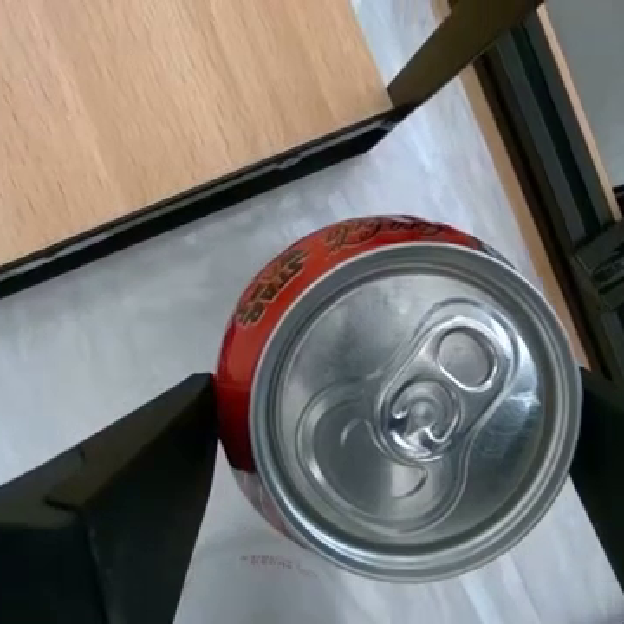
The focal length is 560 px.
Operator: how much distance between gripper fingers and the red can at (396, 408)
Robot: The gap is 1.7 cm.
